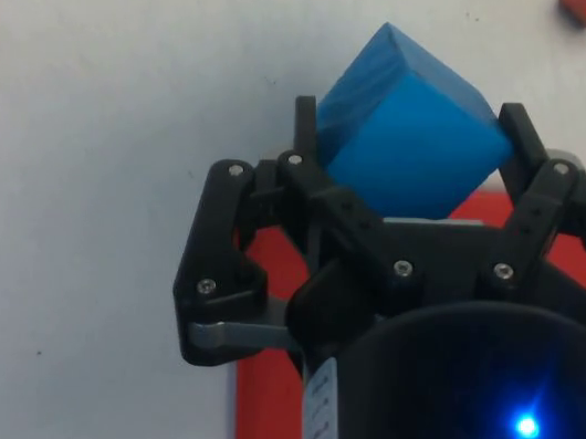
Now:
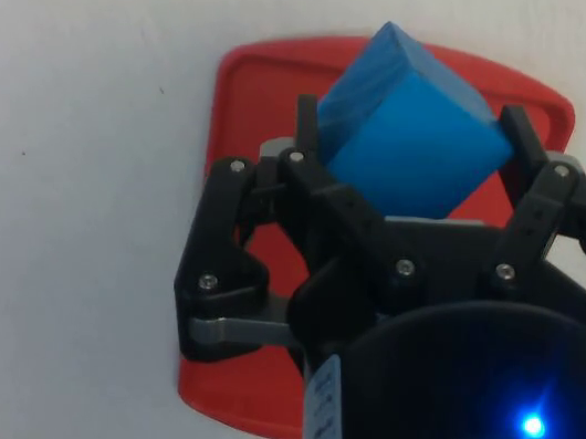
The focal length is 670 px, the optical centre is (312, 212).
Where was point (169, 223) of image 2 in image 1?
[203, 393]
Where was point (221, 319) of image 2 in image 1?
moved
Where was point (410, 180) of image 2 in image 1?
moved
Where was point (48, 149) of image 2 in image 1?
[63, 345]
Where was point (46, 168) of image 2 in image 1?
[64, 363]
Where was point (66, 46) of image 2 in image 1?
[71, 244]
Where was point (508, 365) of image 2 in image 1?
on the gripper
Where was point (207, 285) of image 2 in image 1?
moved
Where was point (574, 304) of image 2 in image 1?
on the gripper
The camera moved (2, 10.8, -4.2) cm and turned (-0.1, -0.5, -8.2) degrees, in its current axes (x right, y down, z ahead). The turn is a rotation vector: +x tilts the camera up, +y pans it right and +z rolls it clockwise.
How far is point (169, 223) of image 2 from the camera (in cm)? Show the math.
Same point in image 1: (203, 393)
Lens distortion: small
Corrected for the turn = (203, 393) rotated by (0.1, 0.5, 8.2) degrees = (184, 375)
Parallax in y = 375 − 223 = 152 px
Pixels from centre = 375 − 212 = 163 px
Depth = (focal length × move down − pixels from centre × move ahead) ÷ parallax = (670 × 10.8 − 163 × (-4.2)) ÷ 152 = (7236 − (-684.6)) ÷ 152 = 7920.6 ÷ 152 = 52.1 cm
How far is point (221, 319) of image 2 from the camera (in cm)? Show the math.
Same point in image 1: it moved, so can't triangulate
Depth ≈ 14.6 cm
